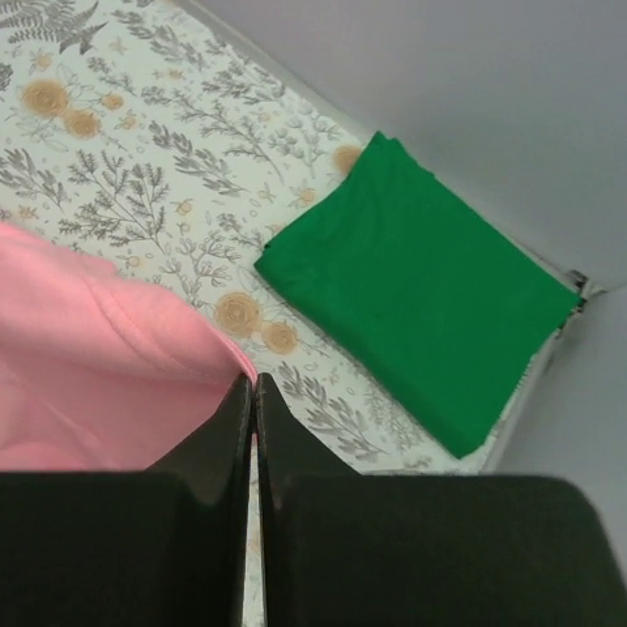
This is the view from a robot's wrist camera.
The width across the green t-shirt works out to twenty-three centimetres.
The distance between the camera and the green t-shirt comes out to forty-five centimetres.
